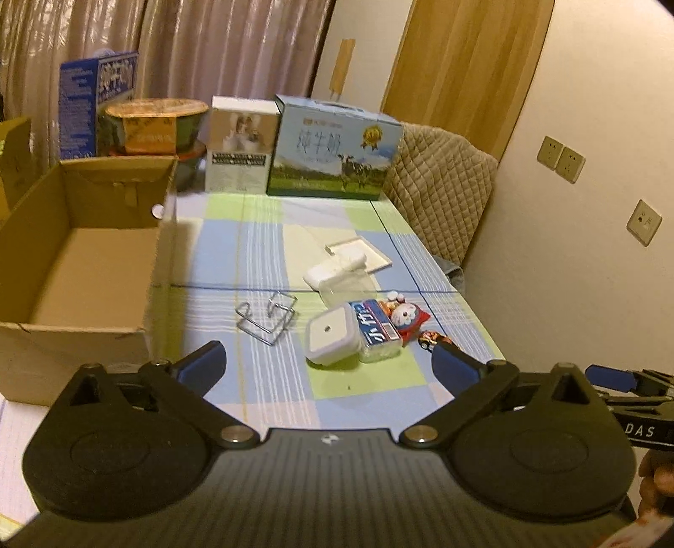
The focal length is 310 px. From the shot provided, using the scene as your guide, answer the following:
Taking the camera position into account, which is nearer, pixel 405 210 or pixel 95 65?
pixel 95 65

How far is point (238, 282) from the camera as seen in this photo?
432mm

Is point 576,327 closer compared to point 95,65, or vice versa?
point 95,65

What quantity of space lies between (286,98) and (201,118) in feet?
0.641

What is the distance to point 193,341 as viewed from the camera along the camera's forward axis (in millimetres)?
336

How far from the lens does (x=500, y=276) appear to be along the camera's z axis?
968 mm

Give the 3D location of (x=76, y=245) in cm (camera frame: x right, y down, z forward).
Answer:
(-40.8, -3.3, 38.4)

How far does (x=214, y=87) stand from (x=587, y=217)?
5.193ft

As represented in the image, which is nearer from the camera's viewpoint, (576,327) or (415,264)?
(415,264)

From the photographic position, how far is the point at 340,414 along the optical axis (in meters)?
0.310

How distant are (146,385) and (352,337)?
27.1 cm

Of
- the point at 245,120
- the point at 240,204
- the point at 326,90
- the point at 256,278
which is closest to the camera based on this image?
the point at 256,278

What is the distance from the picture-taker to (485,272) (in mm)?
1034

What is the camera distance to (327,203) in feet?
2.245

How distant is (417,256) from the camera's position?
607 millimetres

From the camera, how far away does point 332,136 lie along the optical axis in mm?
607

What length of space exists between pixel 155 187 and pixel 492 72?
942 mm

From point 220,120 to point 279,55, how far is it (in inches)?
41.48

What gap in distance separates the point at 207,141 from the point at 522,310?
99.4 centimetres

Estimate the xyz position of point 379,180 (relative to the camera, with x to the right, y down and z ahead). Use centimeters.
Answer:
(11.9, -20.3, 71.8)

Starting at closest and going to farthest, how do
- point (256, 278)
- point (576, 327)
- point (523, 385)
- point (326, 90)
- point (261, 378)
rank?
point (523, 385), point (261, 378), point (256, 278), point (576, 327), point (326, 90)

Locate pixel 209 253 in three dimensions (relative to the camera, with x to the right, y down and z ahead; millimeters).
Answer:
(-187, -20, 465)

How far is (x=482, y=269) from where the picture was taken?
1049 millimetres
